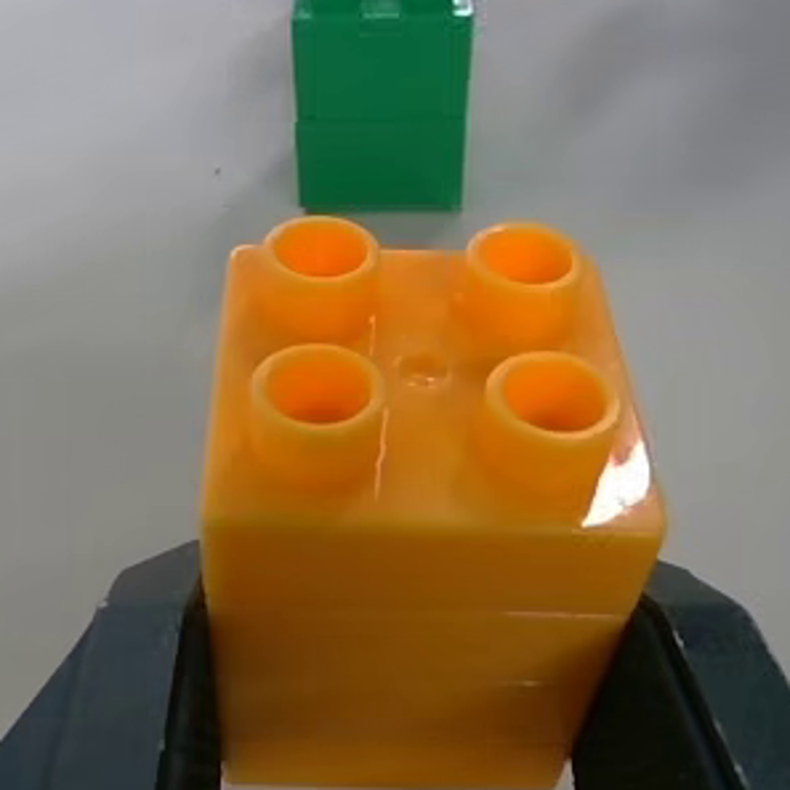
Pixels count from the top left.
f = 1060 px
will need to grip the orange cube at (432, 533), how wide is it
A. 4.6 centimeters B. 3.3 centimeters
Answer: B
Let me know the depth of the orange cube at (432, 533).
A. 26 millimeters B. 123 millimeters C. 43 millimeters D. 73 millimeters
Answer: D
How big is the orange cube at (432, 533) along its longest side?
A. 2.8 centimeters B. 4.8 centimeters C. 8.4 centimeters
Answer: B
